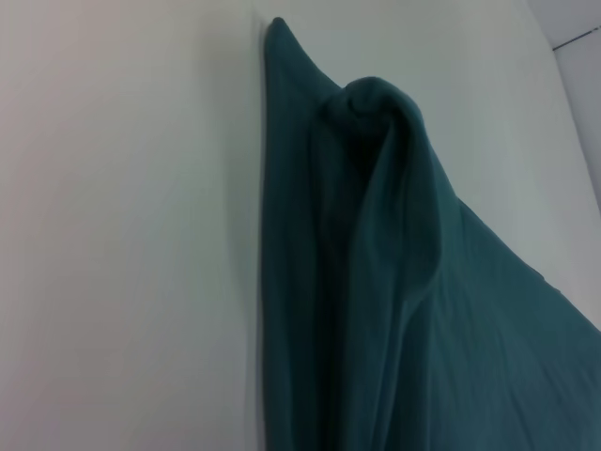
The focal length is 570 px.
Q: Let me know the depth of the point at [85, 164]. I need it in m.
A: ~0.158 m.
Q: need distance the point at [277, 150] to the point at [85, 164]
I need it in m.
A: ~0.093 m.
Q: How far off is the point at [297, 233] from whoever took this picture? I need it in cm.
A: ~22.6 cm.
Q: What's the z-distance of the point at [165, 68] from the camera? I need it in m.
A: ~0.198 m.
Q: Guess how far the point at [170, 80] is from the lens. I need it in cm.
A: ~19.8 cm.
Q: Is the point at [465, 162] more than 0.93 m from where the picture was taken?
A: No.
